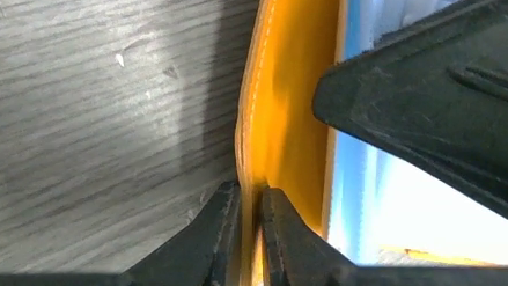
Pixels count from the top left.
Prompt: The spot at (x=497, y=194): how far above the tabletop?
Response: ~2.9 inches.

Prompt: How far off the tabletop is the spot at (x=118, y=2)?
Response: ~0.0 inches.

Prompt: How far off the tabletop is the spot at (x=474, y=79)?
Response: ~2.6 inches.

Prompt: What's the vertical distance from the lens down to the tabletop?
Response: ~5.0 inches.

